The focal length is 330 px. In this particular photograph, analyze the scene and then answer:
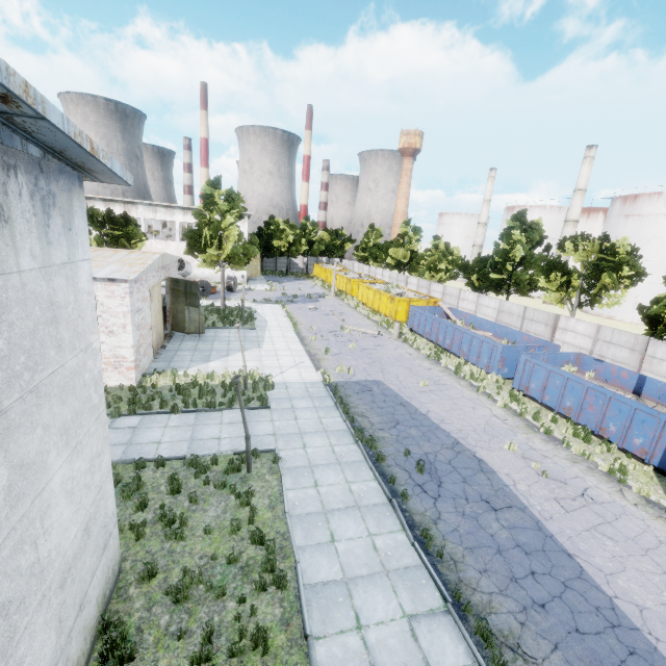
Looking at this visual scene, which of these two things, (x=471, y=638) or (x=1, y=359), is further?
(x=471, y=638)

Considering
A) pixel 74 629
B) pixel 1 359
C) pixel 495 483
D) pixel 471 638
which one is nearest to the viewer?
pixel 1 359

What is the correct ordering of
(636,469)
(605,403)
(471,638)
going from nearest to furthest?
(471,638) → (636,469) → (605,403)

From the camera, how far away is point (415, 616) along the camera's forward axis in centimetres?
688

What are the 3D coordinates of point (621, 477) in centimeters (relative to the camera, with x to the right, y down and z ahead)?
(1042, 520, 1202)

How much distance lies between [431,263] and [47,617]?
143 feet

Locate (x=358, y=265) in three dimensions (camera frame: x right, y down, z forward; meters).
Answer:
(4.92, -12.96, 64.31)

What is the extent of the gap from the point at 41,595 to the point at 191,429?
8.55 m

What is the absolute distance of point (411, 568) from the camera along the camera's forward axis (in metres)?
7.96

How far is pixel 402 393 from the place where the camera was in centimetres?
1742

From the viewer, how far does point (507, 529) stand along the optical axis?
938cm

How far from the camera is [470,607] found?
7020mm

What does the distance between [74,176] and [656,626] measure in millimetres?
14036

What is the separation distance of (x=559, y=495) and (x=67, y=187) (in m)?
14.7

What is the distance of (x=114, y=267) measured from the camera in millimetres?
15492

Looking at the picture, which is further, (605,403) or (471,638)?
(605,403)

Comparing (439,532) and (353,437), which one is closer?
(439,532)

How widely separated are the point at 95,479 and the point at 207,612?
3.53 meters

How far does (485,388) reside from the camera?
18.7m

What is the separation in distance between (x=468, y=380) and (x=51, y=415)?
768 inches

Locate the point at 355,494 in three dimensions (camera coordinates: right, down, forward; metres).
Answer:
(0.68, 4.92, 10.13)

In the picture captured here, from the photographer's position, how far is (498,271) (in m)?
31.7

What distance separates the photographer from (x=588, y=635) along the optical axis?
6.88 metres
